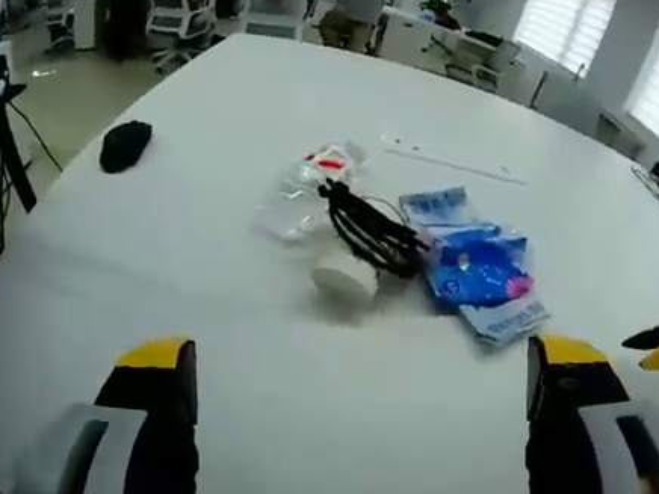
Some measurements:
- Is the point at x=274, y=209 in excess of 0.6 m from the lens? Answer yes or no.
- no
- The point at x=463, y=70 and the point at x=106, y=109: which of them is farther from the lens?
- the point at x=463, y=70
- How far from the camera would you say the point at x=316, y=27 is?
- 2.52 m
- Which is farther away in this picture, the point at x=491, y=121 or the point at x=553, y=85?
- the point at x=553, y=85
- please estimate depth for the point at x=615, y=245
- 0.45 m
